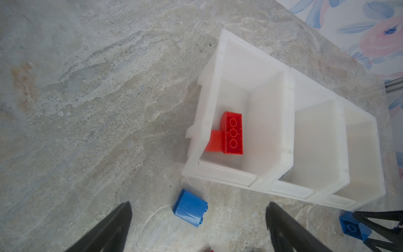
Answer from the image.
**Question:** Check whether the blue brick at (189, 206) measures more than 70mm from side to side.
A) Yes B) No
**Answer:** B

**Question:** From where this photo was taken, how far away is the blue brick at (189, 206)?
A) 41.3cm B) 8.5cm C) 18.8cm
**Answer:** C

